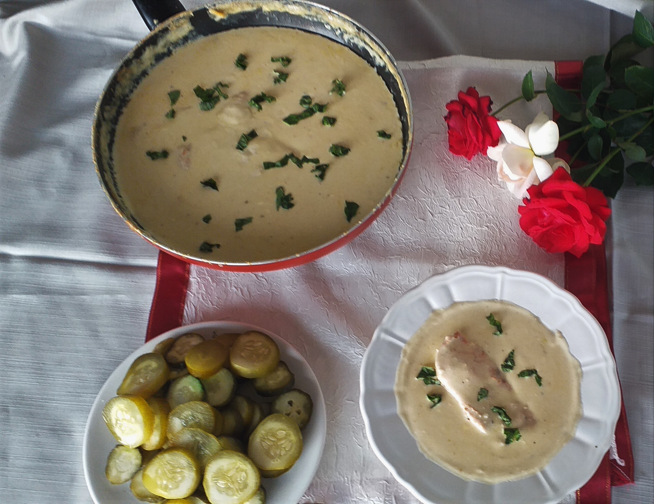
**Question:** Estimate the distance between the camera and the creamy sauce in pan at pixel column 276, row 139. Measure in meters. Reply in plain English.
**Answer:** 0.727 m from the camera.

**Question:** I want to know how far the cucumber slice with seeds at pixel column 275, row 381 is from the camera. Measure in meters. Reply in plain English.
**Answer:** Roughly 0.668 m from the viewpoint.

**Question:** is the chicken breast piece at pixel column 475, row 377 further away than 0.34 m from cam
Reply YES or NO.
**Answer:** YES

**Question:** What depth does the camera see the red rose at pixel column 564, row 214 at? Measure in meters. Reply in plain English.
**Answer:** 0.662 m or so.

